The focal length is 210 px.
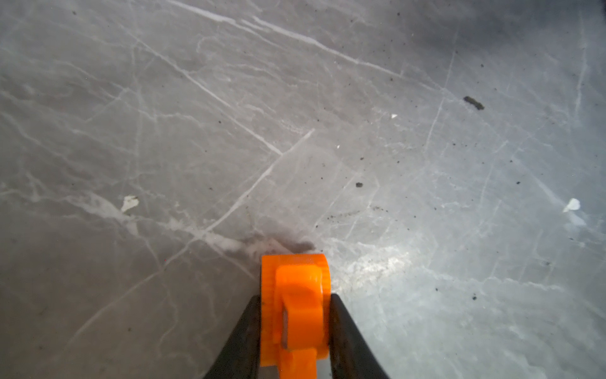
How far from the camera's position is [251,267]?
0.331ft

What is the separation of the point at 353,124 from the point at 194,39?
8.8 cm

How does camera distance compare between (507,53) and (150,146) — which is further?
(507,53)

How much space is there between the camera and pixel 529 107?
13.1 cm

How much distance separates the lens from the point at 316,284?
8.1 centimetres

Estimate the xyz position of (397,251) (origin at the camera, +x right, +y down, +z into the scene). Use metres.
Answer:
(0.054, 0.033, 0.112)

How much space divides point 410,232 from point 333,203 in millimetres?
46

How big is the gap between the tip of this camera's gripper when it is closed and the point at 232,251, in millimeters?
37

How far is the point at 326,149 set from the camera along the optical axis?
0.11 metres

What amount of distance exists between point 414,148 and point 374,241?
0.05 meters

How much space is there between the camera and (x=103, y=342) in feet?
0.30

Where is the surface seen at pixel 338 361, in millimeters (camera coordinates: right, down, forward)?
(16, 61, 78)

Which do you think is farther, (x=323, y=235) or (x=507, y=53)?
(x=507, y=53)

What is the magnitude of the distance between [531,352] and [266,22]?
22.4 centimetres

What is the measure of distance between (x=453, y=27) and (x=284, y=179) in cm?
13.2

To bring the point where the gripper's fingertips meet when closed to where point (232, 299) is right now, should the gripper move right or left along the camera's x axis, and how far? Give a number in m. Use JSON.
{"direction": "left", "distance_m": 0.028}

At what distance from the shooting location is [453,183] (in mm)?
120

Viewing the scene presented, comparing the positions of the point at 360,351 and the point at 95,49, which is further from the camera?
the point at 95,49

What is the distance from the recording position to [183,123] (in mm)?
100

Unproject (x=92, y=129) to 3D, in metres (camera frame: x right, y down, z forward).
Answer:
(-0.090, -0.023, 0.094)

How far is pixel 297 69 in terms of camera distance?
0.11 m

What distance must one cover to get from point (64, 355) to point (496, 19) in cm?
27.6

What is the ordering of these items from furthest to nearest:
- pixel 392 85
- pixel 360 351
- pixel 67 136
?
pixel 392 85 → pixel 67 136 → pixel 360 351

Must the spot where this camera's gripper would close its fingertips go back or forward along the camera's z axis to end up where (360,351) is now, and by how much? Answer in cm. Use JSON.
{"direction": "back", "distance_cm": 3.1}

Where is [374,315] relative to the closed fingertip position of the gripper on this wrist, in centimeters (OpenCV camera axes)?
(4.1, 1.1, 1.4)

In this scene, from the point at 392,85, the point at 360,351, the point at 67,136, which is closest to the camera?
the point at 360,351

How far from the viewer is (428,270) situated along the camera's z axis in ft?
0.38
